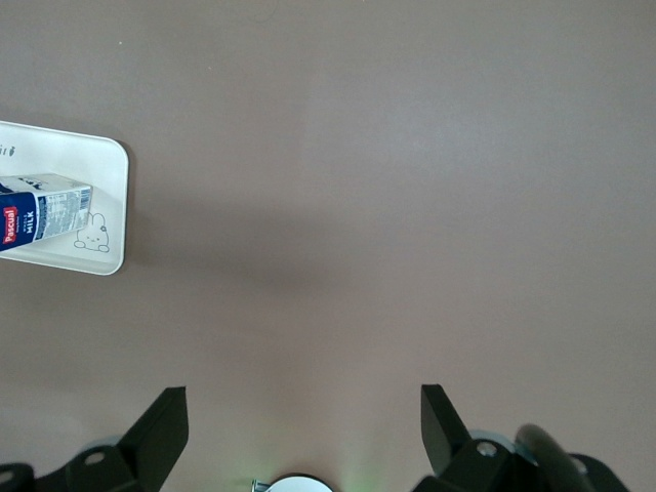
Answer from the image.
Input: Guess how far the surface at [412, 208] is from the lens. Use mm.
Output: It's about 599 mm away.
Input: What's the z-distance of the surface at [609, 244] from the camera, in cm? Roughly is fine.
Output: Roughly 59 cm.
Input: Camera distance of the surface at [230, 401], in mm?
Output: The surface at [230, 401] sits about 689 mm away.
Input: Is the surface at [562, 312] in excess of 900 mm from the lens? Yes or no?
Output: no
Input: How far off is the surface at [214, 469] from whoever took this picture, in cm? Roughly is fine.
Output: Roughly 72 cm.
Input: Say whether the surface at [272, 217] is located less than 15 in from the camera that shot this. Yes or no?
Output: no
